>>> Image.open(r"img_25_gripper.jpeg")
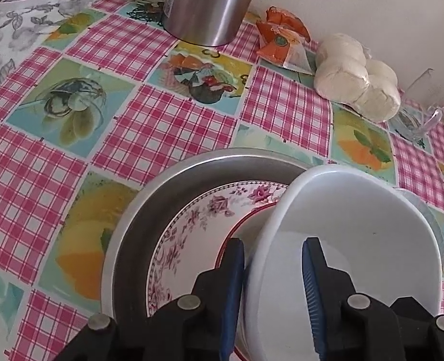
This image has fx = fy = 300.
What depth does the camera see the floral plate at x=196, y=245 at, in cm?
21
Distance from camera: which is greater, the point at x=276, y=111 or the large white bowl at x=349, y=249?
point at x=276, y=111
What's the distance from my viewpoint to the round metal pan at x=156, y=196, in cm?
20
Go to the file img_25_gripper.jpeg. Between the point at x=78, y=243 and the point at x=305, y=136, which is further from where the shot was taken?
point at x=305, y=136
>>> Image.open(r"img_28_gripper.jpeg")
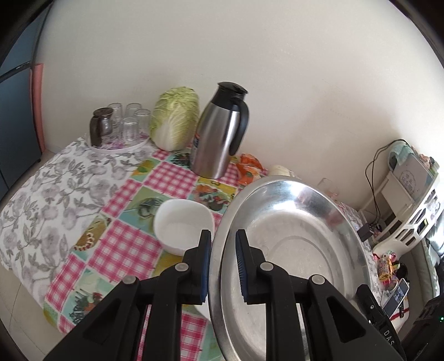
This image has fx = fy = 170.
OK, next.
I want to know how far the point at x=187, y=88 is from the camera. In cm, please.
43
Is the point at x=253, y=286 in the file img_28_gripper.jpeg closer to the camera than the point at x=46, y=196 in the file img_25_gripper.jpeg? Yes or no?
yes
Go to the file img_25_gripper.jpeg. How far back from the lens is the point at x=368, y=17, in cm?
47
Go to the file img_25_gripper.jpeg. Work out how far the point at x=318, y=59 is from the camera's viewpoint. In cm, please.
42
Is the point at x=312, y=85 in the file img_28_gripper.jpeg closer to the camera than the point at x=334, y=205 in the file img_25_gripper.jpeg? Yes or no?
no
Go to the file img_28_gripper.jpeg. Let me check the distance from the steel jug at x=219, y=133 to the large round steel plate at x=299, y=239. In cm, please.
34
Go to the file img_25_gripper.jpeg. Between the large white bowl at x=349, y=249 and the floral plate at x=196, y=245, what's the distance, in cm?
11
